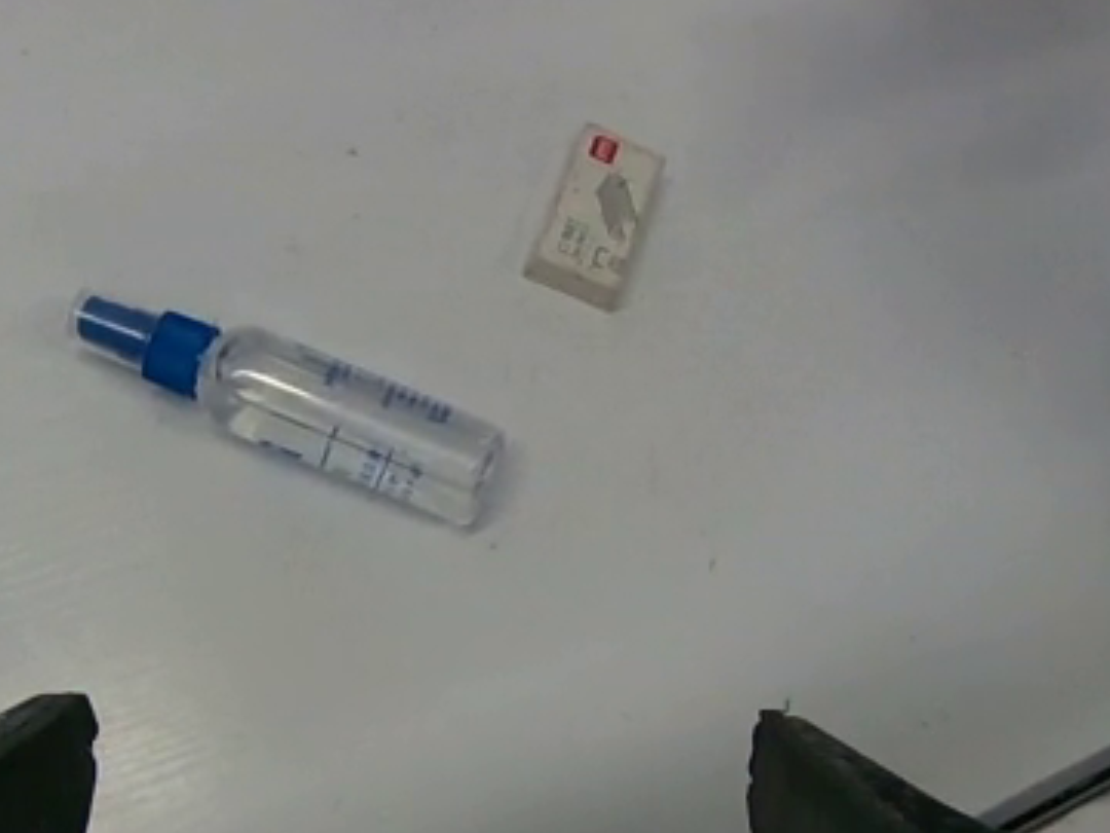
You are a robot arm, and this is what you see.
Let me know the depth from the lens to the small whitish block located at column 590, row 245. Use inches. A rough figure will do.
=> 15 in.
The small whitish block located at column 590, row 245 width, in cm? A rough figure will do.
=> 3 cm.
